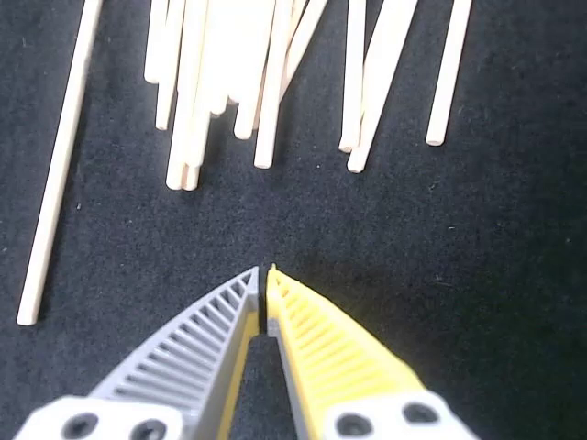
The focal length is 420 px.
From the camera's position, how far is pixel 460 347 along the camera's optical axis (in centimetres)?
13.7

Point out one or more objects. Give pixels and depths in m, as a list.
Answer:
- wooden chopsticks [238, 82]: 0.148 m

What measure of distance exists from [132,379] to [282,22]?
12.7 centimetres

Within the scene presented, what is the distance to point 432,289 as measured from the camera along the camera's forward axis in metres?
0.140

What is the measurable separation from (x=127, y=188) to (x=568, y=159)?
155 mm

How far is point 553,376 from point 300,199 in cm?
10.0

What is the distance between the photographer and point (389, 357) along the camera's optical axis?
0.293 feet

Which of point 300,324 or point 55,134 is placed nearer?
point 300,324

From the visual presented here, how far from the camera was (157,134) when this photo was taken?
0.155 meters

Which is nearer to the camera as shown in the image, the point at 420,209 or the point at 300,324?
the point at 300,324

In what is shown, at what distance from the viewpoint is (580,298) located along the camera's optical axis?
136 mm

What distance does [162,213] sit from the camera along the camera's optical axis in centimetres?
15.1

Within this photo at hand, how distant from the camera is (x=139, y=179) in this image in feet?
0.504

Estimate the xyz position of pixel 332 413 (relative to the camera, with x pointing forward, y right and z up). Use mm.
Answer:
(72, 8, -34)

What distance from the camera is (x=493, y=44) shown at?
0.151 metres

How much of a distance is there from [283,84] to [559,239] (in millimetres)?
109

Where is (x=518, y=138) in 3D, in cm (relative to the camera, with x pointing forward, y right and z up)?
(14.5, 8.2, 2.6)
